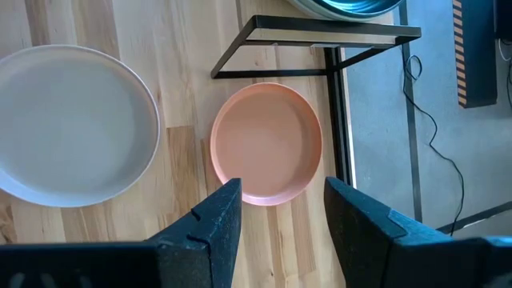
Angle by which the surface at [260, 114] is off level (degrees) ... 1°
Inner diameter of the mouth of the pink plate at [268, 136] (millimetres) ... 174 millimeters
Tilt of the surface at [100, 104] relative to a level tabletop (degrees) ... 1°
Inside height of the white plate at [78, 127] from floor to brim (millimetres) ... 14 millimeters
